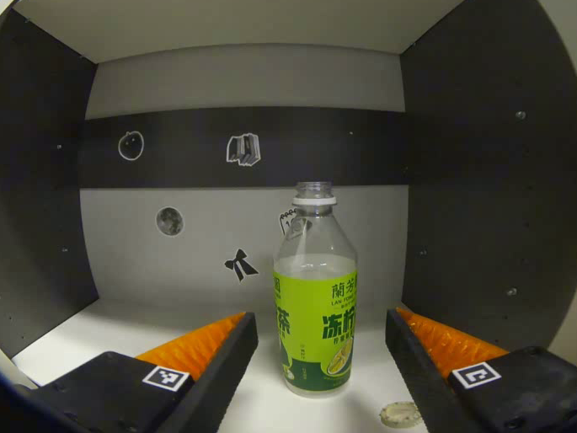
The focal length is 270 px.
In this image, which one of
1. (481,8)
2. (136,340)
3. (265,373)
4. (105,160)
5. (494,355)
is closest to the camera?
(494,355)

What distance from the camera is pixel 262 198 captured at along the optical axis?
342mm

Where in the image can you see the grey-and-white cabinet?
[34,176]

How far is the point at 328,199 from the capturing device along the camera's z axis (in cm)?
18.2

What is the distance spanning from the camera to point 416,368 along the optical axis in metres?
0.091

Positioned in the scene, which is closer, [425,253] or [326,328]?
[326,328]

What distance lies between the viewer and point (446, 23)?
0.612 ft

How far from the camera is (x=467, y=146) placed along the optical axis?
0.208 meters

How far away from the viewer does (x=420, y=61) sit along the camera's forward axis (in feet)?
0.860

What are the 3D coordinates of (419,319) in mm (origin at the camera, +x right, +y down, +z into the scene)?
(70, 67, 126)

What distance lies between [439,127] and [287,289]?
25.1 centimetres

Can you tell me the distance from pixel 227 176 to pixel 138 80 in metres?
0.220

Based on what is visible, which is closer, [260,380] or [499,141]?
[499,141]

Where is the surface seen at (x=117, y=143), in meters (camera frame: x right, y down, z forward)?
(-0.249, -0.108, 0.316)

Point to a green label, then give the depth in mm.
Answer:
(314, 303), 169 mm

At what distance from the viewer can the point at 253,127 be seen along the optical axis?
0.324 meters

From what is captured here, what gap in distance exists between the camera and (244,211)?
34.3cm

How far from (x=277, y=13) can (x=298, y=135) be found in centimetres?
18.0

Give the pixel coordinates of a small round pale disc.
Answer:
(400, 414)

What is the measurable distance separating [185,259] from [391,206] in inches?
11.60
